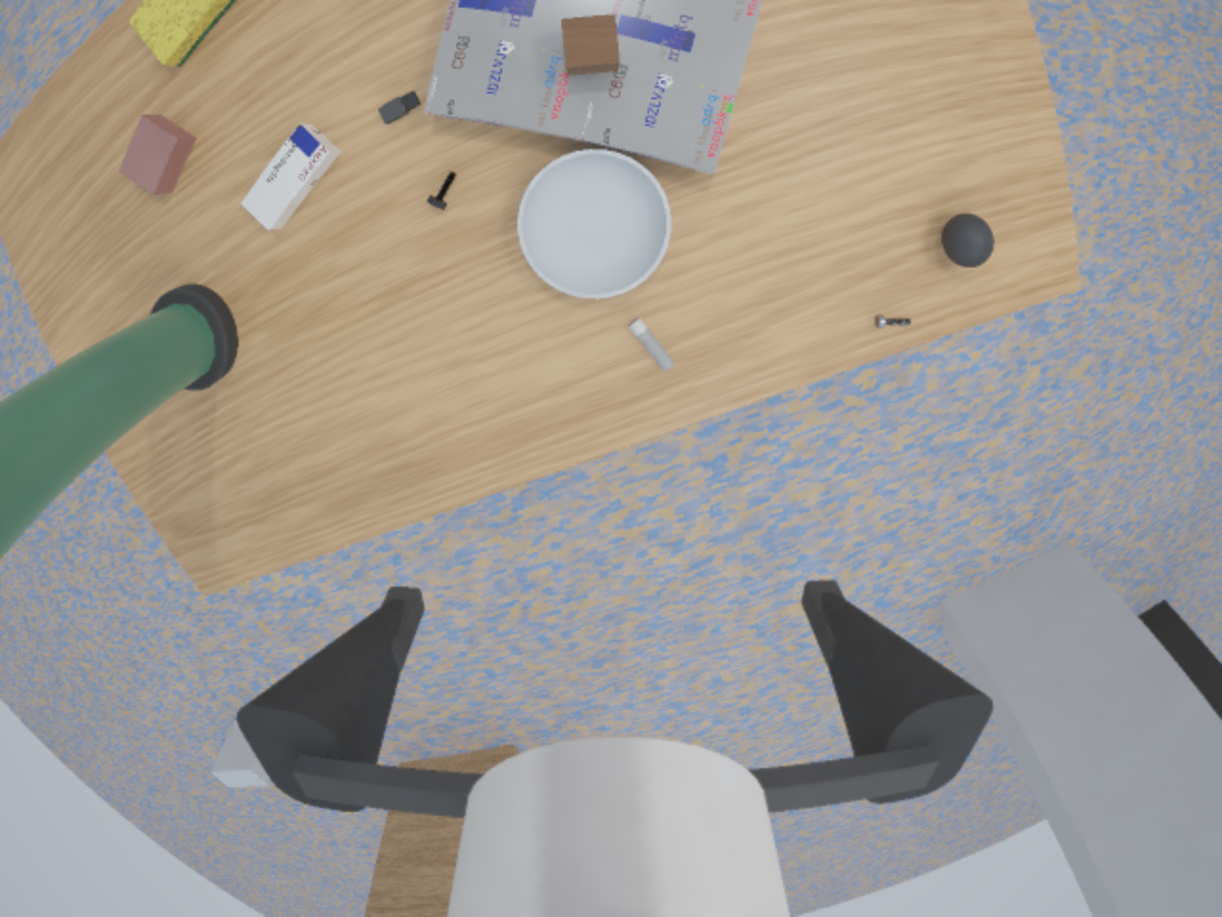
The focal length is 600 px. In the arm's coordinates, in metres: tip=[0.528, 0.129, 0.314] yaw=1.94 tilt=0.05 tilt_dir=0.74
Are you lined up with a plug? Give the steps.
Plug: at (398, 107)
Going straight down, the gripper lands at: (600, 321)
Offset right in the picture ≈ -0.137 m
Offset up in the picture ≈ 0.165 m
Picture right, in the arm's axes = (cos(yaw), sin(yaw)) = (cos(1.94), sin(1.94)) = (-0.361, 0.933)
Picture up, in the arm's axes = (-sin(yaw), cos(yaw)) = (-0.933, -0.361)
Move = offset right * picture right + offset up * picture up = -0.137 * (-0.361, 0.933) + 0.165 * (-0.933, -0.361) = (-0.104, -0.187) m
Goal = tip + move = (0.528, 0.129) + (-0.104, -0.187) = (0.424, -0.058) m
Length of the move = sqrt((-0.104)^2 + (-0.187)^2) = 0.214 m
Lined up (within 0.02 m)? 0.214 >= 0.02, so no
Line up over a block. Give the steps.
Block: at (590, 44)
Going straight down, the gripper lands at: (600, 321)
Offset right in the picture ≈ -0.004 m
Offset up in the picture ≈ 0.188 m
Picture right, in the arm's axes = (cos(yaw), sin(yaw)) = (cos(1.94), sin(1.94)) = (-0.361, 0.933)
Picture up, in the arm's axes = (-sin(yaw), cos(yaw)) = (-0.933, -0.361)
Move = offset right * picture right + offset up * picture up = -0.004 * (-0.361, 0.933) + 0.188 * (-0.933, -0.361) = (-0.174, -0.072) m
Goal = tip + move = (0.528, 0.129) + (-0.174, -0.072) = (0.354, 0.057) m
Length of the move = sqrt((-0.174)^2 + (-0.072)^2) = 0.188 m
Lined up before moving (within 0.02 m)? 0.188 >= 0.02, so no
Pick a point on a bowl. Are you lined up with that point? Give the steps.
Bowl: at (594, 224)
Going straight down, the gripper lands at: (600, 321)
Offset right in the picture ≈ -0.003 m
Offset up in the picture ≈ 0.072 m
Picture right, in the arm's axes = (cos(yaw), sin(yaw)) = (cos(1.94), sin(1.94)) = (-0.361, 0.933)
Picture up, in the arm's axes = (-sin(yaw), cos(yaw)) = (-0.933, -0.361)
Move = offset right * picture right + offset up * picture up = -0.003 * (-0.361, 0.933) + 0.072 * (-0.933, -0.361) = (-0.066, -0.029) m
Goal = tip + move = (0.528, 0.129) + (-0.066, -0.029) = (0.462, 0.100) m
Length of the move = sqrt((-0.066)^2 + (-0.029)^2) = 0.072 m
Lined up (within 0.02 m)? 0.072 >= 0.02, so no
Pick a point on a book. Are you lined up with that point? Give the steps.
Book: at (617, 107)
Going straight down, the gripper lands at: (600, 321)
Offset right in the picture ≈ 0.013 m
Offset up in the picture ≈ 0.152 m
Picture right, in the arm's axes = (cos(yaw), sin(yaw)) = (cos(1.94), sin(1.94)) = (-0.361, 0.933)
Picture up, in the arm's axes = (-sin(yaw), cos(yaw)) = (-0.933, -0.361)
Move = offset right * picture right + offset up * picture up = 0.013 * (-0.361, 0.933) + 0.152 * (-0.933, -0.361) = (-0.147, -0.043) m
Goal = tip + move = (0.528, 0.129) + (-0.147, -0.043) = (0.381, 0.086) m
Length of the move = sqrt((-0.147)^2 + (-0.043)^2) = 0.153 m
Lined up (within 0.02 m)? 0.153 >= 0.02, so no
